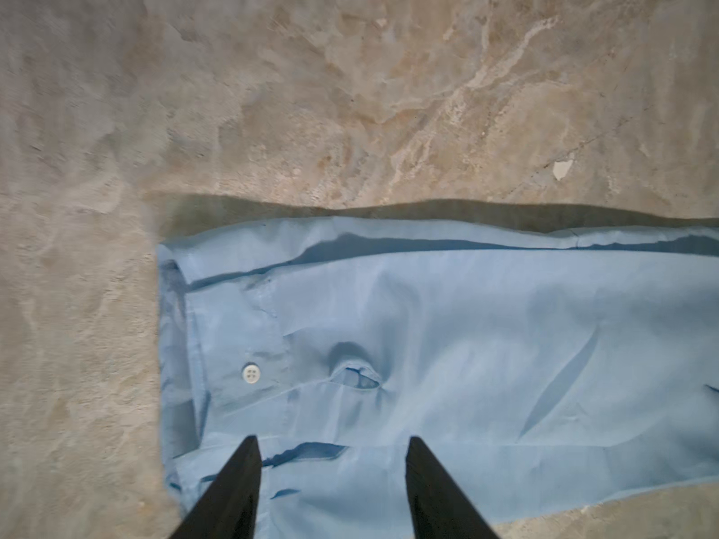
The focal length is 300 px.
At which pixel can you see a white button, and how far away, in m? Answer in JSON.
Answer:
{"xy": [251, 371], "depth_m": 0.209}

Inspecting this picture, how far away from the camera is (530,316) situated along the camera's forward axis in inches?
10.27

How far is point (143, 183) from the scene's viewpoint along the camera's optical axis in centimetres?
20.4

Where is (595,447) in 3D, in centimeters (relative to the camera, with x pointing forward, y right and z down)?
(30.1, 21.9, 15.6)

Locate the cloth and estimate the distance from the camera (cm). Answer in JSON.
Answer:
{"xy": [445, 326], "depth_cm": 24.7}

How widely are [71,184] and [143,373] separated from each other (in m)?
0.137

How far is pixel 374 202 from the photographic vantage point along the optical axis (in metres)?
0.246

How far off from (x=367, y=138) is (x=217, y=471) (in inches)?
10.14

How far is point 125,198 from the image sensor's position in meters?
0.202

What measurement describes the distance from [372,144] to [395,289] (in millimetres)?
108

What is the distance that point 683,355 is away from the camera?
28.6cm

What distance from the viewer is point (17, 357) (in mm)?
194

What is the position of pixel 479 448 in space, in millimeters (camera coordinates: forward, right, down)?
(274, 105, 148)

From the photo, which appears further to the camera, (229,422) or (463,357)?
(463,357)

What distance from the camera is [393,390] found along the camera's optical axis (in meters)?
0.238

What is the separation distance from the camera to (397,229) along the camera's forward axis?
0.774 ft

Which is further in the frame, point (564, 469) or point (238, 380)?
point (564, 469)

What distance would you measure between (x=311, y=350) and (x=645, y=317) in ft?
0.935
